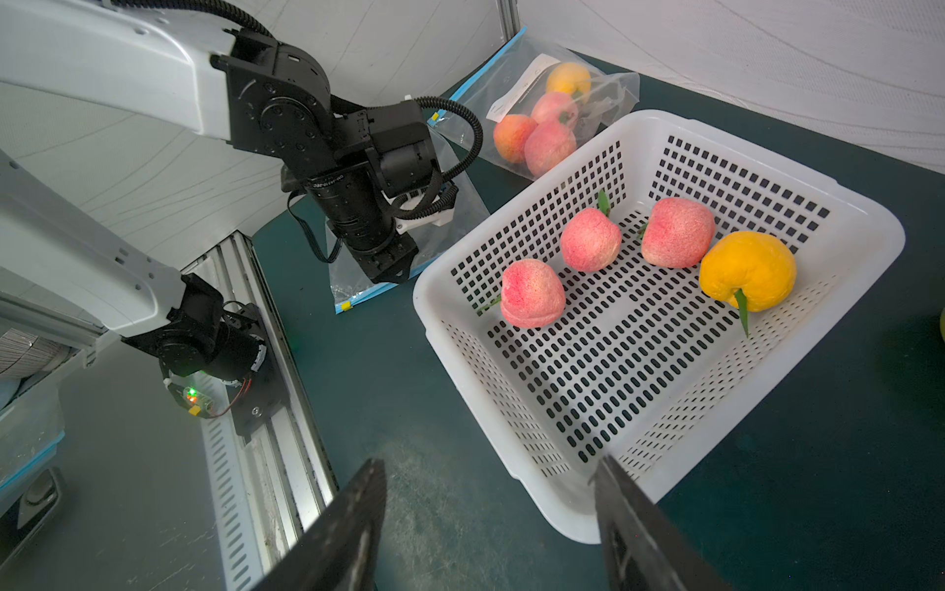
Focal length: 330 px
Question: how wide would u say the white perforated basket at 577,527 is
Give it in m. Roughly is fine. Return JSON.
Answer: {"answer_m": 0.36}

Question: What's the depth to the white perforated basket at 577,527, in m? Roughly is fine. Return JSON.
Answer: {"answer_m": 0.22}

